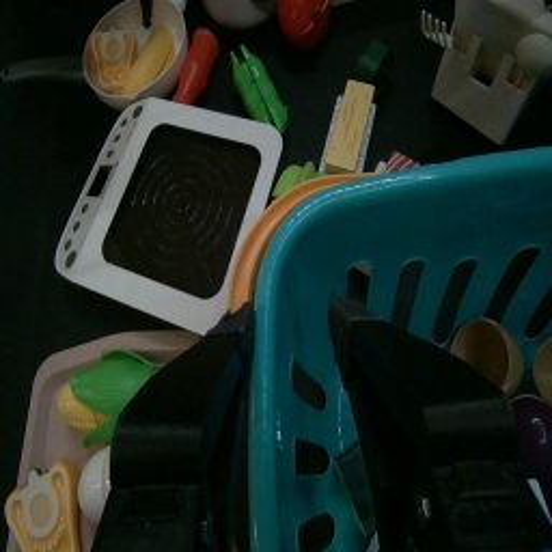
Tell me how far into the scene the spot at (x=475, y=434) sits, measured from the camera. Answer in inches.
2.4 in.
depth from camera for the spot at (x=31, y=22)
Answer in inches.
19.5 in.
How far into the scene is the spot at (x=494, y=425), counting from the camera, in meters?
0.061 m.
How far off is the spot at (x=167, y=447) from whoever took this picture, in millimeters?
61 mm.
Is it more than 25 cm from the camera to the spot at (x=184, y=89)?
Yes.
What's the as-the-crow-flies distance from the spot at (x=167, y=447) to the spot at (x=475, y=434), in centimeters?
5.6 cm.
